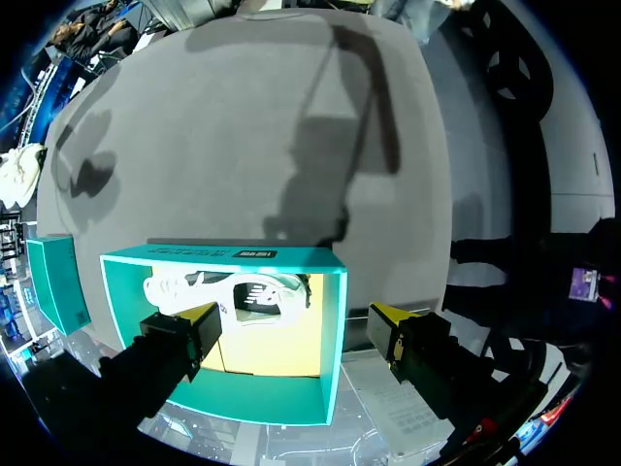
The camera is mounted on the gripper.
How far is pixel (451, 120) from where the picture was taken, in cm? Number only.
106.9
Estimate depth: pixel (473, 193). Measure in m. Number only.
1.117
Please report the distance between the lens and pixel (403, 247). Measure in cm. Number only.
35.5
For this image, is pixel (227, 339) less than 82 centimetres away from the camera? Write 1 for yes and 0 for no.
1
